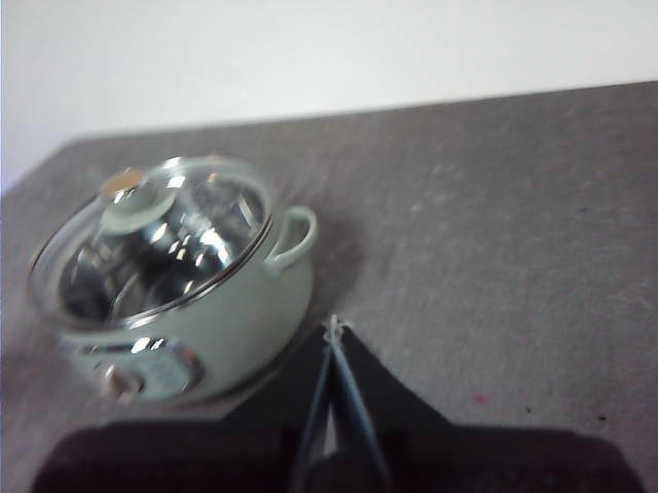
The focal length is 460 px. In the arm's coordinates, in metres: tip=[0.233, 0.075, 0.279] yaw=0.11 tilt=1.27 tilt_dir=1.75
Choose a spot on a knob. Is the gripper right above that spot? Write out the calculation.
Knob: pixel (121, 382)
Where the gripper would land: below the picture
Error right in the picture ≈ -0.219 m
Error up in the picture ≈ 0.136 m
Picture right, in the arm's axes = (cos(yaw), sin(yaw)) = (cos(0.11), sin(0.11)) = (0.994, 0.110)
Picture up, in the arm's axes = (-sin(yaw), cos(yaw)) = (-0.110, 0.994)
Move = error right × picture right + error up × picture up = -0.219 × (0.994, 0.110) + 0.136 × (-0.110, 0.994) = (-0.233, 0.111) m
Goal = tip + move = (0.233, 0.075) + (-0.233, 0.111) = (0.000, 0.186) m
Distance to move = √((-0.233)² + 0.111²) = 0.258 m
Lined up (within 0.02 m)? 0.258 ≥ 0.02, so no
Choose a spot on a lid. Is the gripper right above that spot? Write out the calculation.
Lid: pixel (113, 243)
Where the gripper would land: below the picture
Error right in the picture ≈ -0.280 m
Error up in the picture ≈ 0.301 m
Picture right, in the arm's axes = (cos(yaw), sin(yaw)) = (cos(0.11), sin(0.11)) = (0.994, 0.110)
Picture up, in the arm's axes = (-sin(yaw), cos(yaw)) = (-0.110, 0.994)
Move = error right × picture right + error up × picture up = -0.280 × (0.994, 0.110) + 0.301 × (-0.110, 0.994) = (-0.311, 0.268) m
Goal = tip + move = (0.233, 0.075) + (-0.311, 0.268) = (-0.078, 0.343) m
Distance to move = √((-0.311)² + 0.268²) = 0.411 m
Lined up (within 0.02 m)? 0.411 ≥ 0.02, so no
